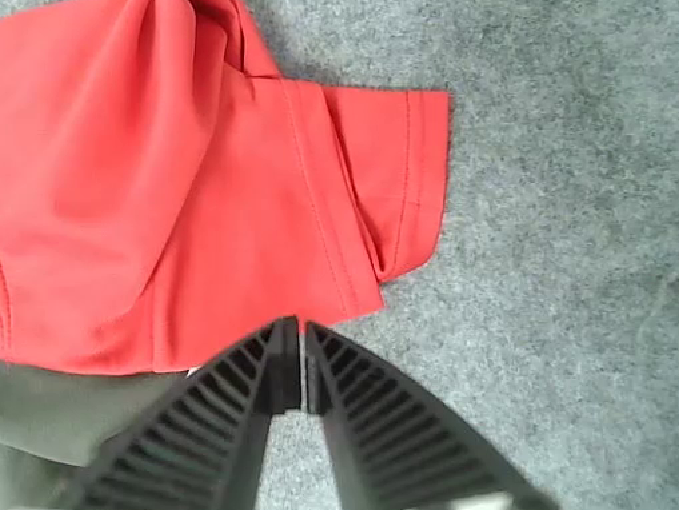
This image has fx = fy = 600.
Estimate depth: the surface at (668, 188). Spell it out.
Ten inches
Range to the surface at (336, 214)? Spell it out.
Ten inches
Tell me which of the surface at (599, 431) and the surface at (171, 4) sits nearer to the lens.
The surface at (171, 4)
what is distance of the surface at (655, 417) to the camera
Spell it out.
Ten inches
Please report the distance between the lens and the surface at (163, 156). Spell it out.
Nine inches
